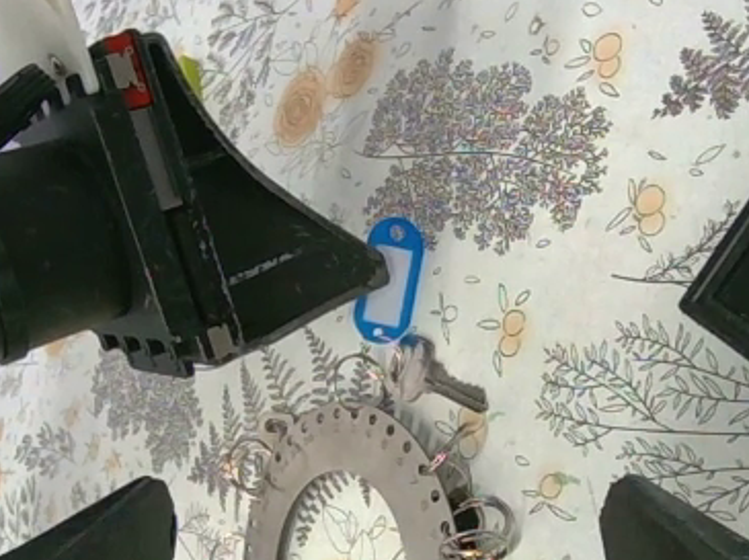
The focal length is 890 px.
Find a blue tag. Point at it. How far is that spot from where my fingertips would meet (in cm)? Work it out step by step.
Where the fingertips would meet: pixel (387, 497), depth ≈ 14.9 cm
Blue tag: pixel (386, 306), depth ≈ 35.0 cm
Forward = object depth − fingertip depth = 35.0 − 14.9 = 20.1 cm
Right of the fingertips ≈ -0.1 cm
Down from the fingertips ≈ -5.0 cm
Straight-line distance = √(forward² + right² + down²) = √(20.1² + (-0.1)² + (-5.0)²) = 20.7 cm
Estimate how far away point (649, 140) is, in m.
0.28
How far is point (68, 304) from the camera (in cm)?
25.0
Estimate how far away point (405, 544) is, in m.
0.31
